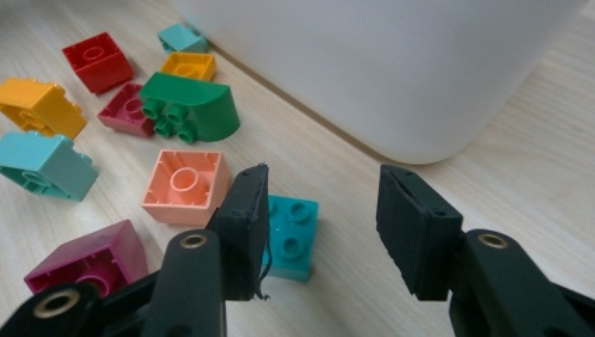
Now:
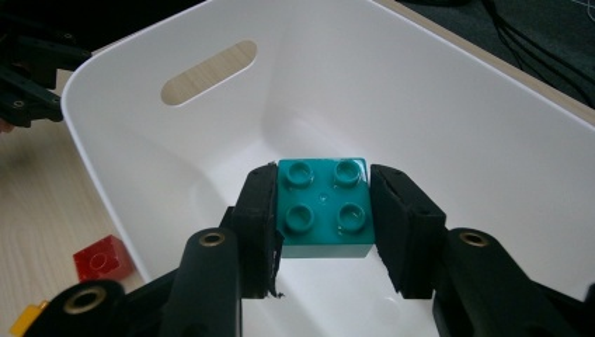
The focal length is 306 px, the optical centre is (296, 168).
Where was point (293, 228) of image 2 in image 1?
moved
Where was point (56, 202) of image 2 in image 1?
[38, 38]
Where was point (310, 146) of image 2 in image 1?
out of view
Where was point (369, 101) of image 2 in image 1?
out of view
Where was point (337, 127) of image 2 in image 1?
out of view
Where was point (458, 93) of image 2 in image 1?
out of view
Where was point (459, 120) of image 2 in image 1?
out of view
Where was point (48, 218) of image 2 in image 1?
[28, 49]
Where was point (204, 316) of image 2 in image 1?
on the gripper
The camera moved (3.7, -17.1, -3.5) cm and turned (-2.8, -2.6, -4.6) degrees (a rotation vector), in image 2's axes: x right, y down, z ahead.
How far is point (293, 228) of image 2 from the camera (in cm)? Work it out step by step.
In image 1: it moved, so can't triangulate
Depth by eye ≈ 9.2 cm
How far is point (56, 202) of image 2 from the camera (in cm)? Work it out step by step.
In image 1: (38, 38)
Lens distortion: small
With the camera's turn undone = (38, 38) rotated by (2.8, 2.6, 4.6) degrees = (67, 5)
Shift in y = 5 - 202 = -197 px
Pixels from centre = 5 - 168 = -163 px
Depth = (focal length * move down - pixels from centre * move ahead) / shift = (306 * (-17.1) - (-163) * (-3.5)) / (-197) = (-5232.6 - 570.5) / (-197) = -5803.1 / (-197) = 29.5 cm
